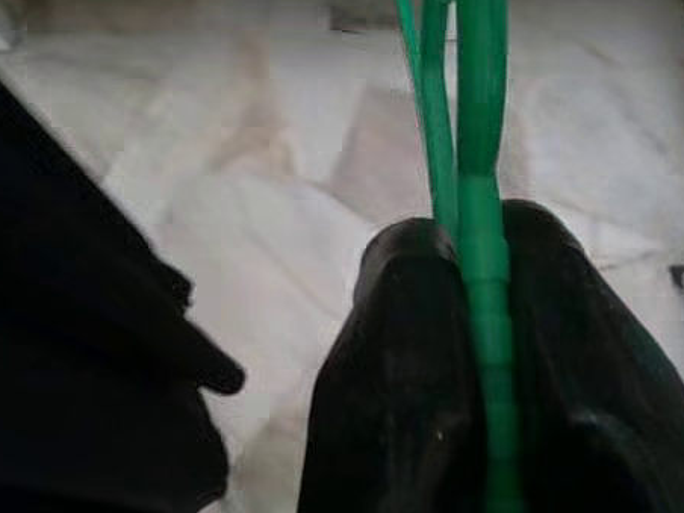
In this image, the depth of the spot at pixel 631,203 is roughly 84 centimeters.
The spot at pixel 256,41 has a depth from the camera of 99 centimeters.
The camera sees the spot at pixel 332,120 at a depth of 91 centimeters.
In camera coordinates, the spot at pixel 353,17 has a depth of 100 centimeters.
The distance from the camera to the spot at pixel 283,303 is 81 centimeters.
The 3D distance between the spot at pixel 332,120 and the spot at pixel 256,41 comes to 20 centimeters.
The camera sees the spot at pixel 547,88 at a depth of 92 centimeters.
